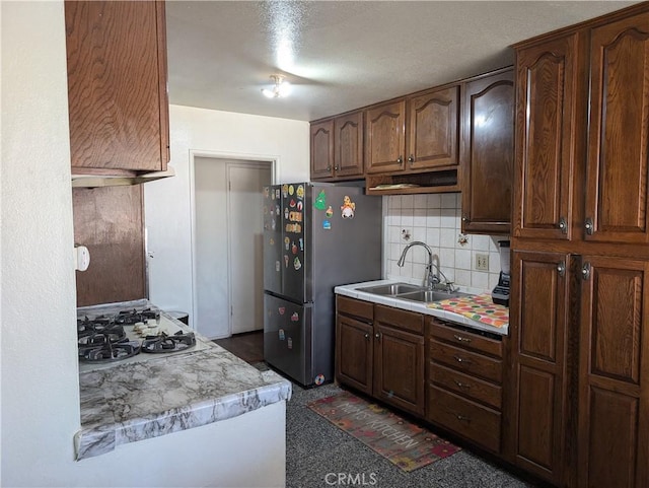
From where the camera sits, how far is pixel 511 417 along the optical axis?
2312 mm

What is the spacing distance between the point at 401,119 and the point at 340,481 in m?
2.27

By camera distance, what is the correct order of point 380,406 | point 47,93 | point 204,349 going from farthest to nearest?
1. point 380,406
2. point 204,349
3. point 47,93

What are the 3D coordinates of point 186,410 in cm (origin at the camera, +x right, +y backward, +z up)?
(-35, -118, -42)

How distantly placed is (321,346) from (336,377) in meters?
0.27

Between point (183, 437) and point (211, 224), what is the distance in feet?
12.5

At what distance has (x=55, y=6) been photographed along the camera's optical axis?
36.0 inches

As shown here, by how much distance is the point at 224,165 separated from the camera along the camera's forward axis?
4.86 metres

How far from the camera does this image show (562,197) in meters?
2.04

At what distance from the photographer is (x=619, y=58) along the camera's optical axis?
1852 mm

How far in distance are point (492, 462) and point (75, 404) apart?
222 centimetres

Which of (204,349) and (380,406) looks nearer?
(204,349)

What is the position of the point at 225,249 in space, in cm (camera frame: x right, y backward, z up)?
(-105, -493, -5)

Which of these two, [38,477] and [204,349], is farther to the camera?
[204,349]

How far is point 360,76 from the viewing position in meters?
2.75

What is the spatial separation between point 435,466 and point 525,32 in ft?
7.12

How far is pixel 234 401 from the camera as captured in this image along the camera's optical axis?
126cm

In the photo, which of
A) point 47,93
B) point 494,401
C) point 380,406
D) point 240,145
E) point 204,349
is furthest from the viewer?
point 240,145

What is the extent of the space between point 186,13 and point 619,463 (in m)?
2.54

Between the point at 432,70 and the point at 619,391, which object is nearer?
the point at 619,391

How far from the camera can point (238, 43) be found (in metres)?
2.20

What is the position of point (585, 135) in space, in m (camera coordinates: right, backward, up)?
(1.11, -1.97, 0.46)

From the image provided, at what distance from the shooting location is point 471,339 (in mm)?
2500
